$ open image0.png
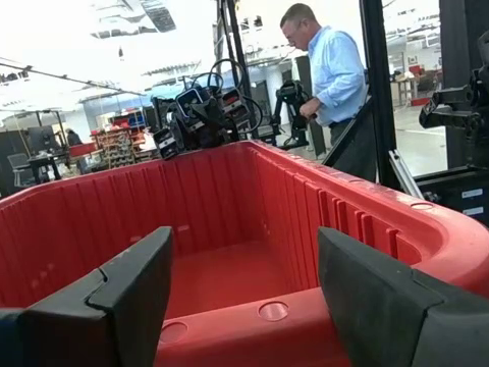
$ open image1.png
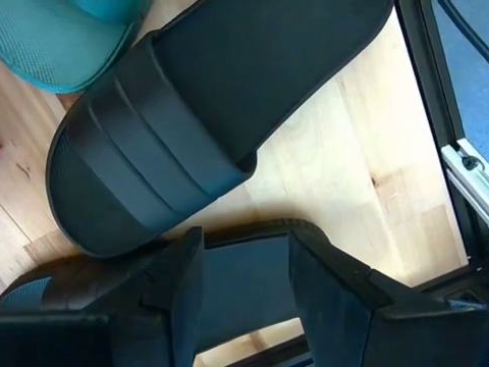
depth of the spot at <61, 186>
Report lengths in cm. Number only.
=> 21.1
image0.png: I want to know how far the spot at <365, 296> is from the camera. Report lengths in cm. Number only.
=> 8.0
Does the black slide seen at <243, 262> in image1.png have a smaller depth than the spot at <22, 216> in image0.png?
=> Yes
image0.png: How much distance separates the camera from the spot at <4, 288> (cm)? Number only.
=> 43.6
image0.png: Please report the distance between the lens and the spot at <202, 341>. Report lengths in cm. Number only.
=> 10.1
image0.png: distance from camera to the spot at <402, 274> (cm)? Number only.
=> 7.5
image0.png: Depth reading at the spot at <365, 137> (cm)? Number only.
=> 81.2
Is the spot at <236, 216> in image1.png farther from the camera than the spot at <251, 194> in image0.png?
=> No
